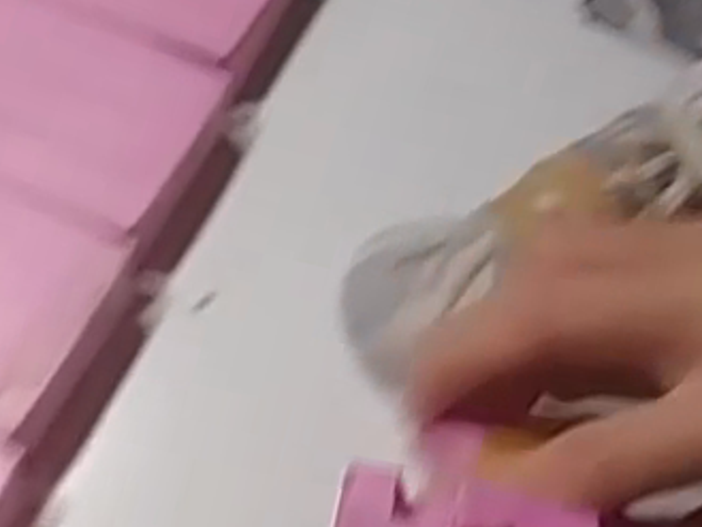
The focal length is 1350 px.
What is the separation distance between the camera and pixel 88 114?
326mm

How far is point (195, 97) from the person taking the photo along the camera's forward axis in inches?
13.00

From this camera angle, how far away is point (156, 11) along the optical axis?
34.5 centimetres

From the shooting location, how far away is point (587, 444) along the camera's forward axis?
26.7 centimetres

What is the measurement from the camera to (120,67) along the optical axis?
1.094 ft

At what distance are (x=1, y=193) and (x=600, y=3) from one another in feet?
0.574

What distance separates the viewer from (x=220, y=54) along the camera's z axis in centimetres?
34.0

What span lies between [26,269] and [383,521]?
11.8 cm

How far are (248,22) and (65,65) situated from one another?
4.8 cm

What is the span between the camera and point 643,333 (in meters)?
0.266

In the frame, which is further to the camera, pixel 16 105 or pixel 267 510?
pixel 267 510

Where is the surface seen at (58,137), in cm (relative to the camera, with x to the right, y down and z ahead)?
(-7.0, -3.0, 32.2)

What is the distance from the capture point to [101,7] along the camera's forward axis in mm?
343

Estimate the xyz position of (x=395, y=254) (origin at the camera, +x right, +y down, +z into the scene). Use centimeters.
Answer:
(1.0, -0.2, 30.5)

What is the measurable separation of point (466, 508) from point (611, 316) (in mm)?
63

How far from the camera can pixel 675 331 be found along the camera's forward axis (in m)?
0.264

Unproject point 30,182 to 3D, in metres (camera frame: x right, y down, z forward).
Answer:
(-0.075, -0.019, 0.314)

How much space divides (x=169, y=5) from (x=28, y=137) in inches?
2.10

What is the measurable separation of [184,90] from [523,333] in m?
0.112
